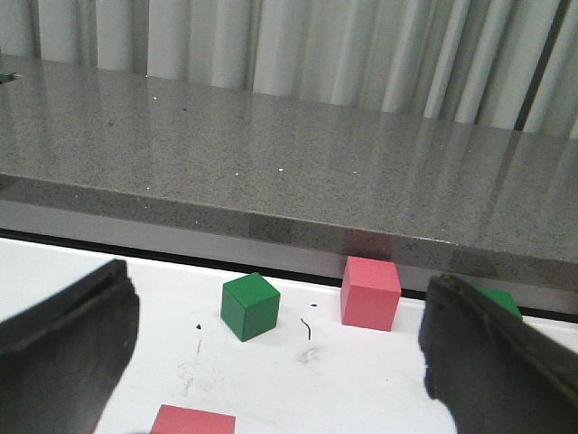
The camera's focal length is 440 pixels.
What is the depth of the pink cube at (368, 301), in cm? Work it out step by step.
Physical size ≈ 8.3 cm
Edges: (365, 327), (375, 259)
Apparent size = sqrt((375 - 365)^2 + (327 - 259)^2) = 69 px
Depth = focal length * physical size / apparent size = 440 * 8.3 / 69 = 52.9 cm
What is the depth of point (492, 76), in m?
1.119
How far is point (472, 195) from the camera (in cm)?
70.4
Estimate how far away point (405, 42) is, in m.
1.058
